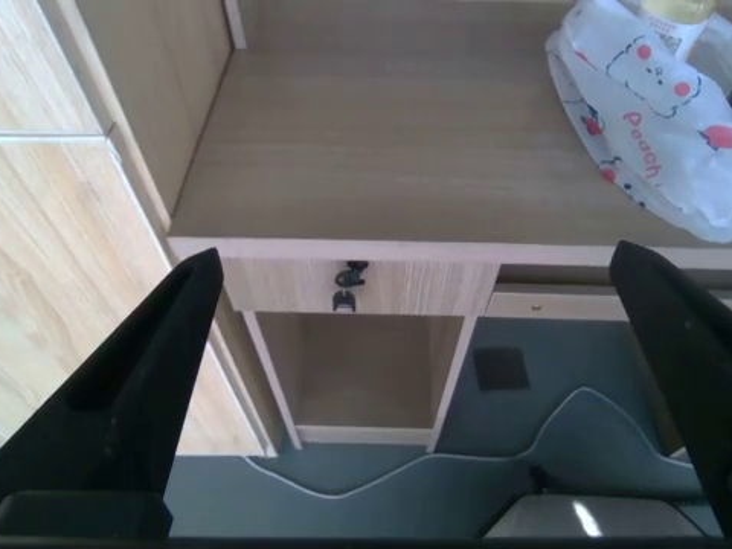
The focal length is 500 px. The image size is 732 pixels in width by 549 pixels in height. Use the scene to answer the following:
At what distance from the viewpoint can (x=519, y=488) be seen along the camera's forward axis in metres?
1.040

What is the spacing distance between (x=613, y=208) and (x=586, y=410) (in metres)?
0.800

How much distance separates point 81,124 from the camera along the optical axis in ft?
1.200

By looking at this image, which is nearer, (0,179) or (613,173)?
(0,179)

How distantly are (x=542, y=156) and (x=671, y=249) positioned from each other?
0.511 ft

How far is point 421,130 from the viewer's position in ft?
1.761

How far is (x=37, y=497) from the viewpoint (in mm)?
63

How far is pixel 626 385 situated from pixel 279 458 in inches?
32.82

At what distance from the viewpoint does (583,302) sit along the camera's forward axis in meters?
0.542

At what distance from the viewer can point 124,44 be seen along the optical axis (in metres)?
0.355

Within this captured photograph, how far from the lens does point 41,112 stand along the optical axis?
1.171 feet

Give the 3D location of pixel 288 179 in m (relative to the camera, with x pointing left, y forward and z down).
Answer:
(0.077, 0.493, -0.095)

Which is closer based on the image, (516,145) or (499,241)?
(499,241)

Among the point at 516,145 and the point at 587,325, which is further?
the point at 587,325

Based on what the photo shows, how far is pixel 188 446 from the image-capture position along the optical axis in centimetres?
99.6

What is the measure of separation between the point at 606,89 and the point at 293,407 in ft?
2.476

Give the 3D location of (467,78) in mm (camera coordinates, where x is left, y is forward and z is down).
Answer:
(-121, 588, -234)
